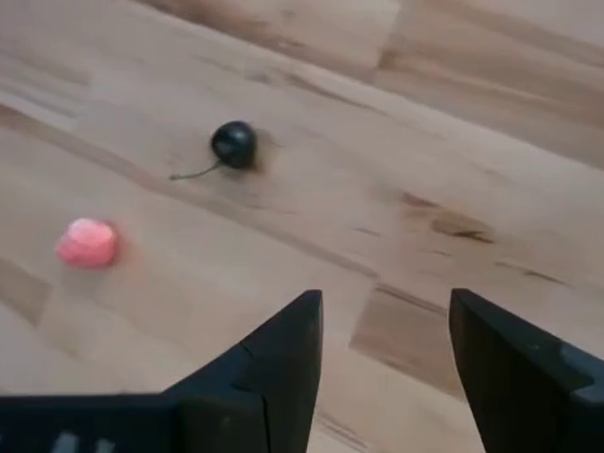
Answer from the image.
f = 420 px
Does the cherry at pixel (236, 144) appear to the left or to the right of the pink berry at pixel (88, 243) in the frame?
Right.
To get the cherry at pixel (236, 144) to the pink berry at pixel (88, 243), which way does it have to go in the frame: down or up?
Down.
